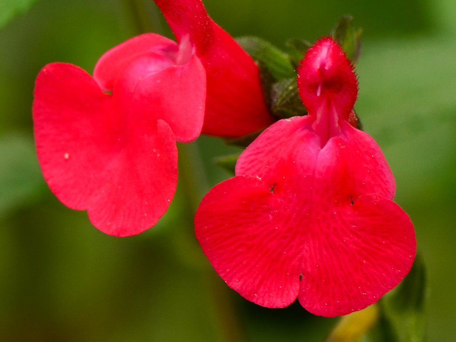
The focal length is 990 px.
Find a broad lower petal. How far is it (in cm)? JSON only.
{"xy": [101, 153], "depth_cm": 9.8}
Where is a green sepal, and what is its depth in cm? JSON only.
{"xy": [277, 74], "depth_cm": 10.5}
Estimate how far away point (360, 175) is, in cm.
8.9
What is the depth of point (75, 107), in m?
0.099
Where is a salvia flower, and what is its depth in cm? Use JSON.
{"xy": [311, 205], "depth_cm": 8.8}
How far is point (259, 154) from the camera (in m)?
0.090
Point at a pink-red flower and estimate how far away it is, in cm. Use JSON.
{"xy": [142, 106], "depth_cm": 9.6}
